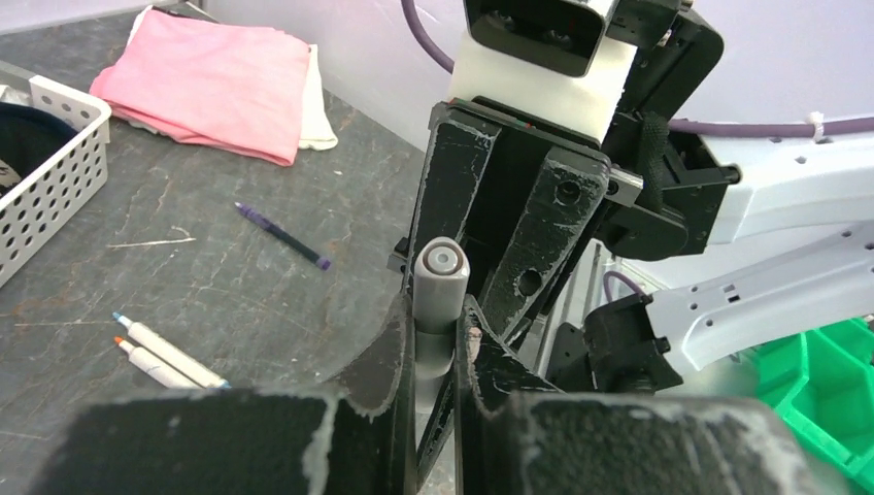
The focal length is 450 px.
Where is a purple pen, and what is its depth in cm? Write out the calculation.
Location: (281, 236)
Edges: (234, 203), (329, 267)
Apparent span = sqrt((329 - 234)**2 + (267 - 203)**2) = 115 px
True span ~ 12.2 cm
Depth = focal length * true span / apparent span = 450 * 12.2 / 115 = 47.7 cm
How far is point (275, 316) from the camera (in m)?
0.413
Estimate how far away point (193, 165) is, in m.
0.484
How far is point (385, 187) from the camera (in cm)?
59.5
